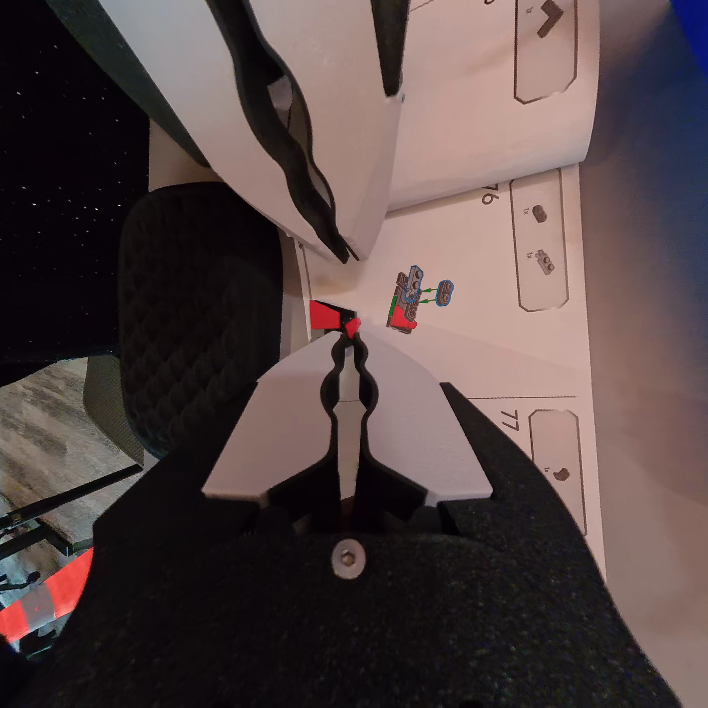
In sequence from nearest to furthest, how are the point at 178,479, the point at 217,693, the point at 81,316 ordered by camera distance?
the point at 217,693, the point at 178,479, the point at 81,316

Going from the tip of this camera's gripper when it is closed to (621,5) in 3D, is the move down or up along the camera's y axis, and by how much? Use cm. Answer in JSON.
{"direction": "up", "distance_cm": 11.0}

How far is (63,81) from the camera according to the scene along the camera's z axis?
0.537 ft

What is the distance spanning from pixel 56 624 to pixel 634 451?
9.807 ft

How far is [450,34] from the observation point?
11.7 centimetres

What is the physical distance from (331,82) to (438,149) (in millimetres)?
62

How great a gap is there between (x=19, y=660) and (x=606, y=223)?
1.116ft

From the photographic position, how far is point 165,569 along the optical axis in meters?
0.05

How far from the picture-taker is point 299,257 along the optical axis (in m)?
0.16

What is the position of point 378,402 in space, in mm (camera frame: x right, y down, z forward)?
(7, 14, 87)

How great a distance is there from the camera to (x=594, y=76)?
9.2 cm

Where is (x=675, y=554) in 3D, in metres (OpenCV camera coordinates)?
(0.121, 0.076, 0.112)

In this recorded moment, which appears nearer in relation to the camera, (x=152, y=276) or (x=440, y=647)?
(x=440, y=647)

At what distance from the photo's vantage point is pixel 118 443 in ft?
1.03

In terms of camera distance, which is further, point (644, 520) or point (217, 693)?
point (644, 520)

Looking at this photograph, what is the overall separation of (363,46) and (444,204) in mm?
75

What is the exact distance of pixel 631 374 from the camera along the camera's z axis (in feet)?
0.37

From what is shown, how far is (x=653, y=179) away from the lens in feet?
0.34

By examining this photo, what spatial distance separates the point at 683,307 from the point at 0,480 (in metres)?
3.42

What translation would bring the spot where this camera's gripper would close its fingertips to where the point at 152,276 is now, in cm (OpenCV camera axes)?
(-12.6, -3.9, 4.4)

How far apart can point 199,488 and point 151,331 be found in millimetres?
167

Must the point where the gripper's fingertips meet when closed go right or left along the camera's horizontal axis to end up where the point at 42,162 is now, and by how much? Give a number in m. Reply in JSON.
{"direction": "left", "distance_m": 0.169}

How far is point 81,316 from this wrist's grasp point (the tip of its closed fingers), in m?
0.20

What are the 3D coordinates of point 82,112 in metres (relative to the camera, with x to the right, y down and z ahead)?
(-0.158, -0.141, 0.173)

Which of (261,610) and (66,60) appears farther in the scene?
(66,60)

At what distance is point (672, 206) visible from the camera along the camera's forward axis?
10.2cm

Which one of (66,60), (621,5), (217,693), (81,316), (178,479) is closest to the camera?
(217,693)
